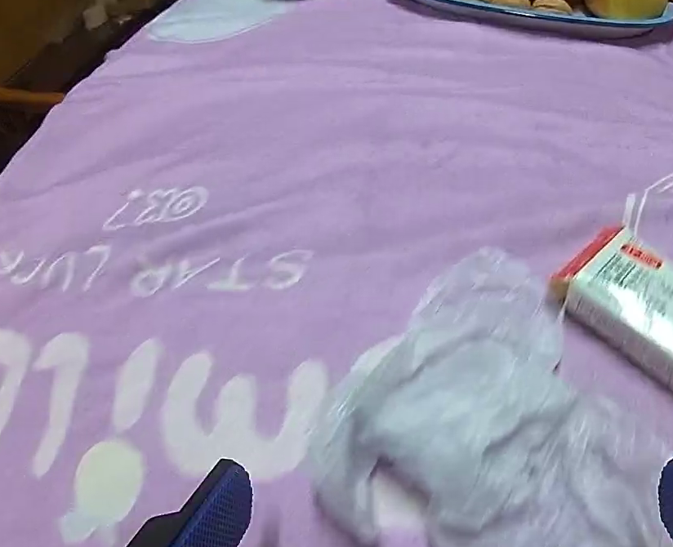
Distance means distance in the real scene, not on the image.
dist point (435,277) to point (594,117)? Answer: In the real scene, point (435,277) and point (594,117) are separated by 0.167 meters, point to point.
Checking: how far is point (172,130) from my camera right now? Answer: Point (172,130) appears at a camera distance of 0.304 meters.
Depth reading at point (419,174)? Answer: Measured from the camera, point (419,174) is 0.241 meters away.
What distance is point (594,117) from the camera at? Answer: From the lens, point (594,117) is about 0.266 meters away.
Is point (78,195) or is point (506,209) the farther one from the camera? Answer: Of point (78,195) and point (506,209), the camera is farther from point (78,195).
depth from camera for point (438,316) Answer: The camera is separated from point (438,316) by 0.182 meters.
